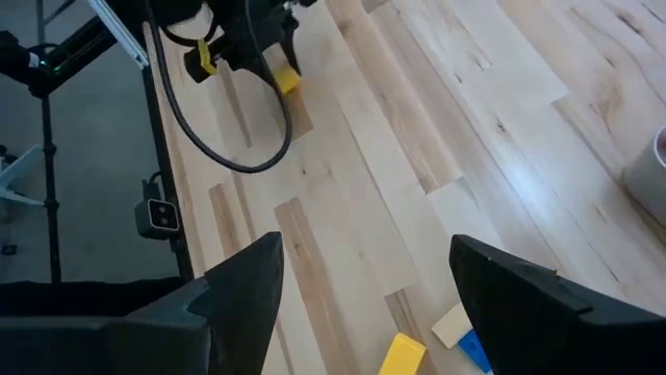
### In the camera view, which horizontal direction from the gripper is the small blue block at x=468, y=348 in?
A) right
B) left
A

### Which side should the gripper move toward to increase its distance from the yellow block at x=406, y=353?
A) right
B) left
B

